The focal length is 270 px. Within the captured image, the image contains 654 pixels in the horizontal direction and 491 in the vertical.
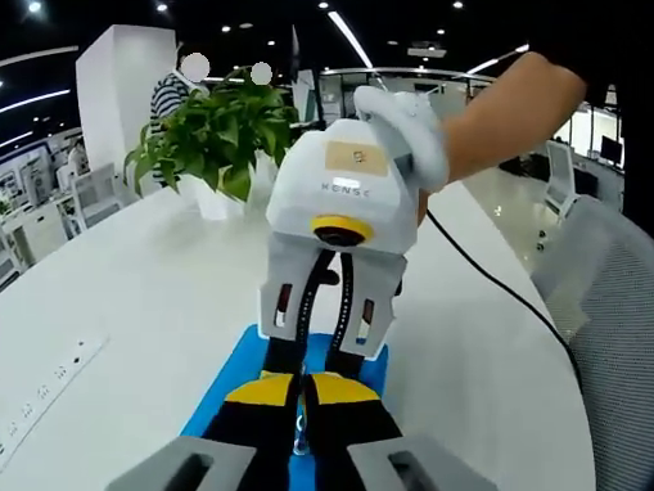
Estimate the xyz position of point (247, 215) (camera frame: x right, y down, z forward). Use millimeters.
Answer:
(-188, -73, 624)

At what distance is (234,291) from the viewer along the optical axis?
36.1 centimetres

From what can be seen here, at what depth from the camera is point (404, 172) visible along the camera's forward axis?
11.8cm

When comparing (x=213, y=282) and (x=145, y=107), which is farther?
(x=145, y=107)

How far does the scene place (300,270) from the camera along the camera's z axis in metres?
0.16

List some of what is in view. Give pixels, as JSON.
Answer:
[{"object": "tweezers", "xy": [297, 428]}, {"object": "container", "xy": [220, 395]}]

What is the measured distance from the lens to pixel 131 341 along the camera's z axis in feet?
0.86

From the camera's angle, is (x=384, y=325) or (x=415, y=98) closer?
(x=415, y=98)

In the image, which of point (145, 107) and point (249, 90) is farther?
point (145, 107)

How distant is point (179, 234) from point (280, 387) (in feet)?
1.86

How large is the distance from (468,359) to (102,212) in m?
2.54

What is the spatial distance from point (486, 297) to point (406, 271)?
124 millimetres

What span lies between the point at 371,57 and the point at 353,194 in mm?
6210

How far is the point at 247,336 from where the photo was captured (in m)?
0.22

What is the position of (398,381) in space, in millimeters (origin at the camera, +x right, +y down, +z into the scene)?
(70, 125, 225)

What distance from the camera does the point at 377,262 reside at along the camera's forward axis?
15.9cm

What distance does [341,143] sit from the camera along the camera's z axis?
0.11 m

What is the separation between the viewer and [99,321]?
286mm
